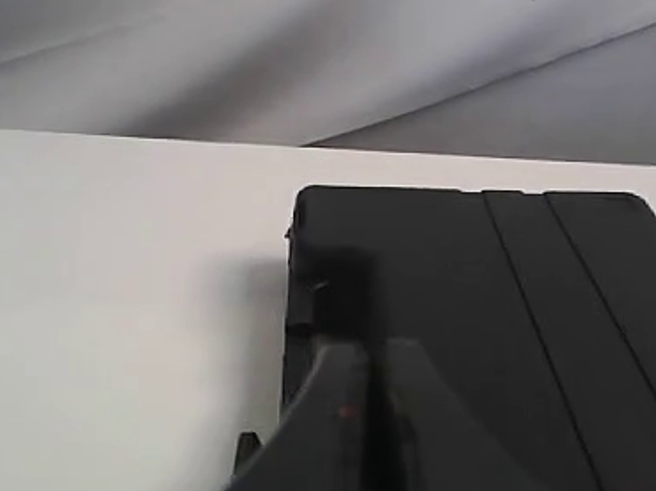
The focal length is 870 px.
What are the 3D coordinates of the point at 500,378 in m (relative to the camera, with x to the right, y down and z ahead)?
(0.068, 0.052, 0.347)

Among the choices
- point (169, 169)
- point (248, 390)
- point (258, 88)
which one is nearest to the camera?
point (248, 390)

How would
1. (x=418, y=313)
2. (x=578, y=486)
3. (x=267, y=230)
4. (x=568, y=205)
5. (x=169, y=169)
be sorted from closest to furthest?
(x=578, y=486), (x=418, y=313), (x=568, y=205), (x=267, y=230), (x=169, y=169)

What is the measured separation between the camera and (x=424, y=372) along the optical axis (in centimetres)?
10.4

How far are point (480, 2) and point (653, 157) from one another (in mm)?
287

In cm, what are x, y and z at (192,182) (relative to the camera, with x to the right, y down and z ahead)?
(-9.9, -4.7, 64.5)

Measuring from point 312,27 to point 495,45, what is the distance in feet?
0.640

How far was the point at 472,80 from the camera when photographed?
0.940 m

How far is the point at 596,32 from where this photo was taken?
0.909 meters

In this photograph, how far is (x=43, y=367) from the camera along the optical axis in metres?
0.449

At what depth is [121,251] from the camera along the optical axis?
0.553 m

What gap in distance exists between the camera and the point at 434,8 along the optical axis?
89.5 centimetres

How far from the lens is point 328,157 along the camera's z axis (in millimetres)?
699

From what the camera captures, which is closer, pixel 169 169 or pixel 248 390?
pixel 248 390

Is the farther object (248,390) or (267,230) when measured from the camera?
(267,230)

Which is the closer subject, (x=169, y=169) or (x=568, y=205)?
(x=568, y=205)

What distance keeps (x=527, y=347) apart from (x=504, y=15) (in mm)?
610

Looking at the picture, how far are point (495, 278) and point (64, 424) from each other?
21.1 centimetres

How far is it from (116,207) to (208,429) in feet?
0.793

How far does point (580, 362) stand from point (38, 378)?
0.854ft

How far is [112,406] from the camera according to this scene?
42.5 centimetres

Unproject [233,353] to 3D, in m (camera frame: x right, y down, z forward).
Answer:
(-0.049, 0.056, 0.464)

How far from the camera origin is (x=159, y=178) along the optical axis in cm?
65.0
